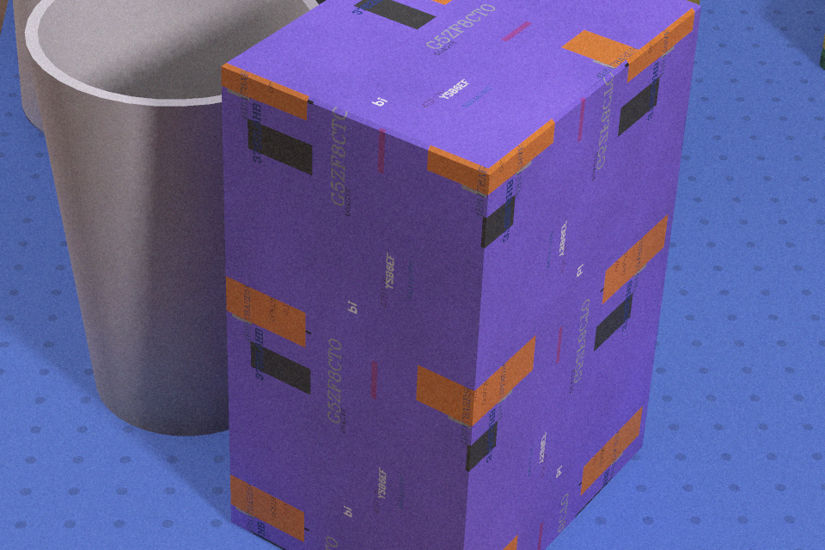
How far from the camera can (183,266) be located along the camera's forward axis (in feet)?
1.615

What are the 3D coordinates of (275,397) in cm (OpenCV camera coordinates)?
(-3.2, 2.8, 47.1)

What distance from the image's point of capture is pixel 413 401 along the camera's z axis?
443 mm

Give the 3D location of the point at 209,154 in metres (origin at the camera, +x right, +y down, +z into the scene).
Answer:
(-0.047, -0.028, 0.471)

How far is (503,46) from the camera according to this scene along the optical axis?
1.436 ft

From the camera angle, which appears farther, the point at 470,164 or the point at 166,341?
the point at 166,341

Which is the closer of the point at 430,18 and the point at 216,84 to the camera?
the point at 430,18

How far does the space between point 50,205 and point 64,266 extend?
3.2 cm

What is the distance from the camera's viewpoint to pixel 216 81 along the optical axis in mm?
531

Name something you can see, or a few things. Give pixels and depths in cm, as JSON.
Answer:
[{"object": "cup", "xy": [147, 189], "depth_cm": 47.7}]

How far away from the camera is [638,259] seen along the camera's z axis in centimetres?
48.2

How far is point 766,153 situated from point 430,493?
242mm

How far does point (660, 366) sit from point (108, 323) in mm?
153

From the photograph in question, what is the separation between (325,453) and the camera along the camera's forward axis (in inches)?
18.50

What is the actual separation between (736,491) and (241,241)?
0.153 metres

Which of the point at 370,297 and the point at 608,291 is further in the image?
the point at 608,291

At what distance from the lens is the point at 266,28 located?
51.7 cm

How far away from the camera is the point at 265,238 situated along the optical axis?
1.464 ft
